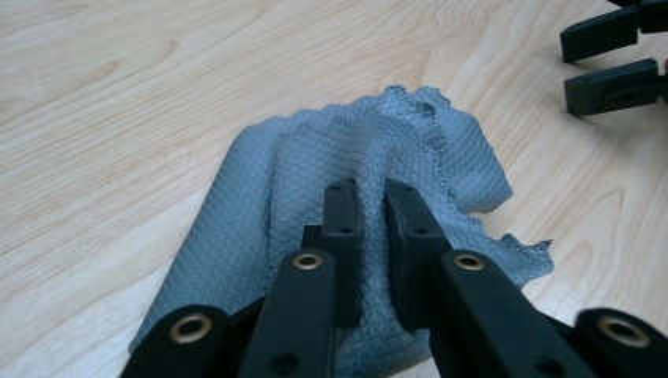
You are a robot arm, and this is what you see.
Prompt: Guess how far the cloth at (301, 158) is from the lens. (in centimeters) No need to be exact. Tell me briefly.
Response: Looks like 13 cm.

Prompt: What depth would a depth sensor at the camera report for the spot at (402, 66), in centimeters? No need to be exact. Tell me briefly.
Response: About 21 cm.

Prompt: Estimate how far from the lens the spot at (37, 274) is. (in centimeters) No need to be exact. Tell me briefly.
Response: Roughly 12 cm.

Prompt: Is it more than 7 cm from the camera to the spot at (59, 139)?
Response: yes

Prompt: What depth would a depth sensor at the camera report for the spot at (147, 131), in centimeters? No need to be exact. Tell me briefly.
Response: About 16 cm from the camera.

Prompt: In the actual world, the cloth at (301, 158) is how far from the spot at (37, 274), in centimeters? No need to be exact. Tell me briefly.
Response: Looks like 10 cm.

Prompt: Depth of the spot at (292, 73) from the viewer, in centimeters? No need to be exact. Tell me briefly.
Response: Roughly 19 cm.

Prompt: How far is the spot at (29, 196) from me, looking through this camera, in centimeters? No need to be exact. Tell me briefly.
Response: Looks like 13 cm.

